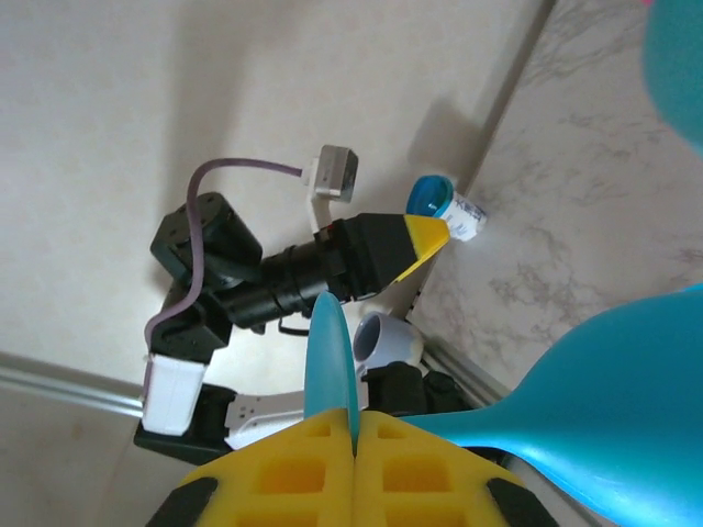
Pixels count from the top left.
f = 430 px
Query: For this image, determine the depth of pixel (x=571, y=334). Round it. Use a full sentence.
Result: The estimated depth of pixel (x=571, y=334) from the camera is 14 cm.
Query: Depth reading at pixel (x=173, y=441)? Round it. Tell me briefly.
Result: The z-distance from the camera to pixel (x=173, y=441) is 52 cm.
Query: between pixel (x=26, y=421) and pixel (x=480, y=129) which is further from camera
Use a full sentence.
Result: Of pixel (x=26, y=421) and pixel (x=480, y=129), the one with the larger depth is pixel (x=26, y=421).
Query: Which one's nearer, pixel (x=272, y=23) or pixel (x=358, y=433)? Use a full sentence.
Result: In this photo, of pixel (x=272, y=23) and pixel (x=358, y=433), the one closer to the camera is pixel (x=358, y=433).
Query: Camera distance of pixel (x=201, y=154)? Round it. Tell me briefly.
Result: The camera is separated from pixel (x=201, y=154) by 69 cm.
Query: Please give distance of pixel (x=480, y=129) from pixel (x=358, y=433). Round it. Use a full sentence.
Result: Measured in 3D, the distance from pixel (x=480, y=129) to pixel (x=358, y=433) is 87 cm.
